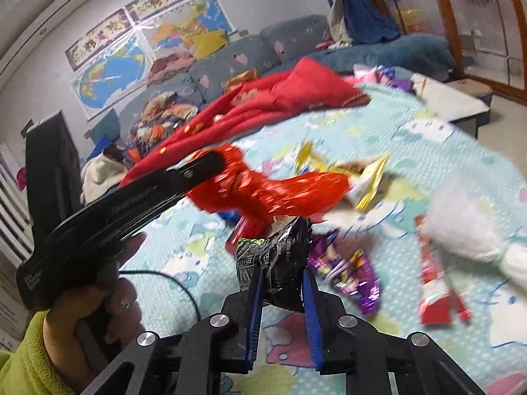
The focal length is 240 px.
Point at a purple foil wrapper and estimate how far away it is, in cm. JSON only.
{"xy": [353, 277], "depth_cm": 17.2}
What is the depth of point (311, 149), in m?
0.284
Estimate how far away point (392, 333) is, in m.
0.139
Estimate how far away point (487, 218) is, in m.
0.133
